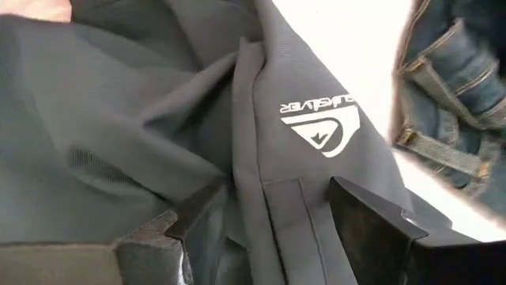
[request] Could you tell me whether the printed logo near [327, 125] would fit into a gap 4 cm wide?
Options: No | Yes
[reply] Yes
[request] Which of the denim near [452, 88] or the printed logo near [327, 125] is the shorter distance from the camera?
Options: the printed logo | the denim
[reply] the printed logo
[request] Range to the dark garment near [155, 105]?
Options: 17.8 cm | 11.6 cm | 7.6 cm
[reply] 11.6 cm
